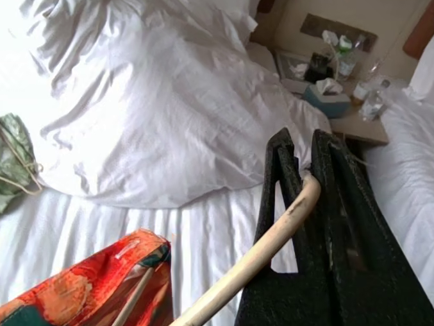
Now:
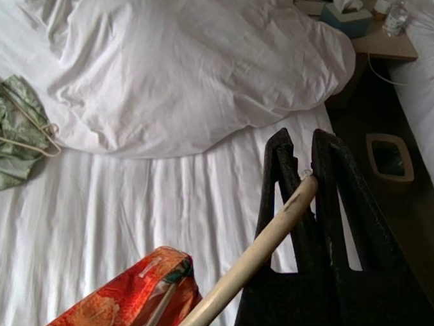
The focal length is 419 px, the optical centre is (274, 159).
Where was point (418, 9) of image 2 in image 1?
[392, 100]
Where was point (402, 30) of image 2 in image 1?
[376, 116]
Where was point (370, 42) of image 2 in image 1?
[346, 123]
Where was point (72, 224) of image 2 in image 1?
[39, 262]
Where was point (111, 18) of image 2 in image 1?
[112, 75]
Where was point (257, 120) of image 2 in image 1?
[234, 182]
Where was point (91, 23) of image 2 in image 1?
[94, 76]
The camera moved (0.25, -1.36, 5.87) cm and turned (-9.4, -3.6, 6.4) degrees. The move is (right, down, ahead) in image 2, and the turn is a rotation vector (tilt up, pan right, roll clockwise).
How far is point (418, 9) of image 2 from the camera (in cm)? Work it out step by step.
In image 1: (392, 100)
Lens distortion: small
With the camera's turn undone = (392, 100) rotated by (9.4, 3.6, -6.4) degrees = (415, 10)
Parallax in x = 415 - 418 = -3 px, too small to triangulate
Depth ≈ 164.7 cm
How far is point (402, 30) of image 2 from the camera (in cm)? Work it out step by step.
In image 1: (376, 116)
Lens distortion: small
With the camera's turn undone = (376, 116) rotated by (9.4, 3.6, -6.4) degrees = (399, 30)
Parallax in x = 399 - 402 = -3 px, too small to triangulate
Depth ≈ 163.4 cm
